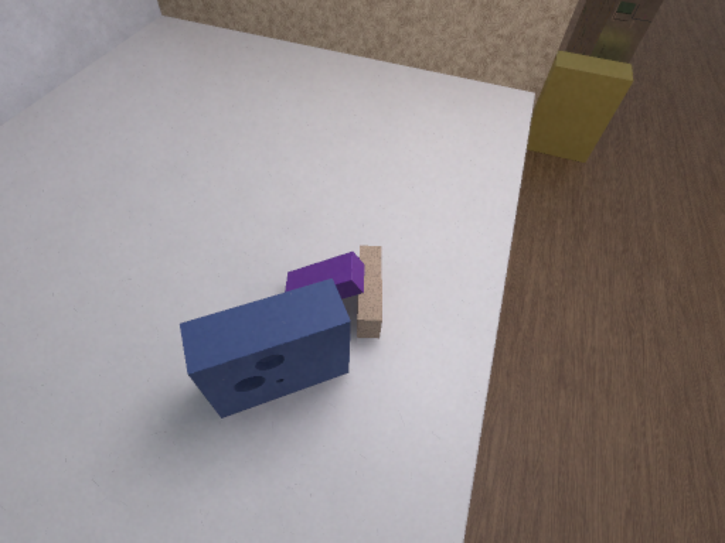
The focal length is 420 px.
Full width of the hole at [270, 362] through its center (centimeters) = 3.0 centimetres
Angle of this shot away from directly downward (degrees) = 36 degrees
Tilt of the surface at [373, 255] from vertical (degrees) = 90 degrees
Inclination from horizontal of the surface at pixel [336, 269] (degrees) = 30 degrees
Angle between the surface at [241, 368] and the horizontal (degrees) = 90 degrees
